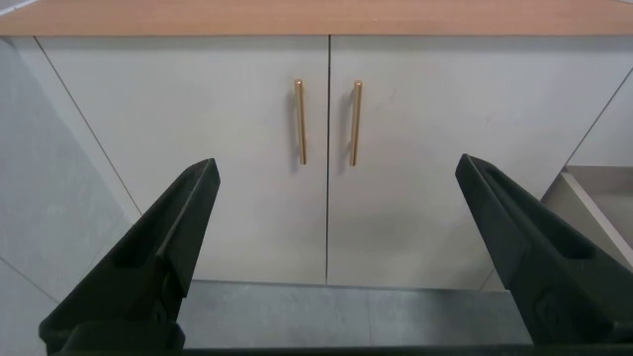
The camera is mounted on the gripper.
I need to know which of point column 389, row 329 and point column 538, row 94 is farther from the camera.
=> point column 389, row 329
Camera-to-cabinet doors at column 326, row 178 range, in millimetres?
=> approx. 539 millimetres
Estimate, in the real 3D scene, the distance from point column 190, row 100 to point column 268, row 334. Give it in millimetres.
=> approx. 627 millimetres
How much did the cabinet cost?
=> The photo can't tell me that.
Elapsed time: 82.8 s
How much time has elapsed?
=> The elapsed time is 82.8 seconds.
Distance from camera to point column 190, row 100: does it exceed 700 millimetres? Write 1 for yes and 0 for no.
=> 0
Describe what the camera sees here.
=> A pale cabinet with two closed doors stands under a wood-coloured top, and each door has a slim gold-toned bar handle near the middle. Two dark gripper fingers reach in from the lower left and lower right. The floor below is grey, and part of what looks like an open drawer shows at the right edge.
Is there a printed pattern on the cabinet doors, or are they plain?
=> They are plain.
